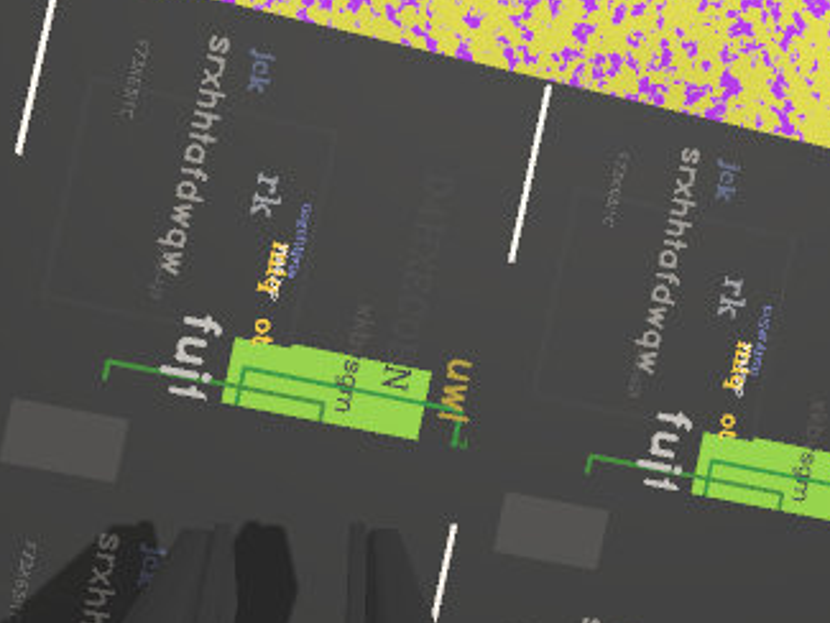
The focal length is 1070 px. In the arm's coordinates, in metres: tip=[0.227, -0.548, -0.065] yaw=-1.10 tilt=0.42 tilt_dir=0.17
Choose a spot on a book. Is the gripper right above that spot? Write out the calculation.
Book: pixel (294, 363)
Spot straight below the gripper: (282, 493)
Offset right in the picture ~ 0.002 m
Offset up in the picture ~ 0.019 m
Picture right, in the arm's axes = (cos(yaw), sin(yaw)) = (cos(-1.10), sin(-1.10)) = (0.454, -0.891)
Picture up, in the arm's axes = (-sin(yaw), cos(yaw)) = (0.891, 0.454)
Move = offset right * picture right + offset up * picture up = 0.002 * (0.454, -0.891) + 0.019 * (0.891, 0.454) = (0.018, 0.007) m
Goal = tip + move = (0.227, -0.548) + (0.018, 0.007) = (0.245, -0.541) m
Length of the move = sqrt(0.018**2 + 0.007**2) = 0.019 m
Lined up (within 0.02 m)? 0.019 < 0.02, so yes
